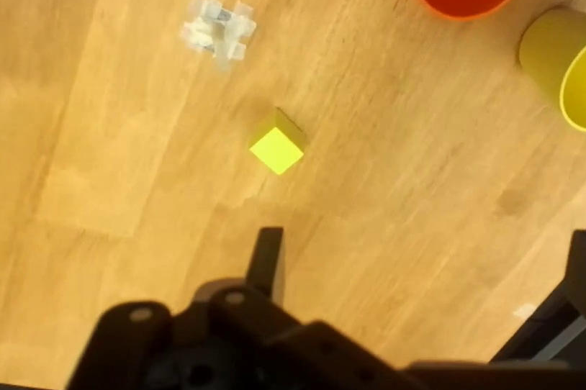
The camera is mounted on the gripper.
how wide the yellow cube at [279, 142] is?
3.9 centimeters
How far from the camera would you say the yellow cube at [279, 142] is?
40.5 centimeters
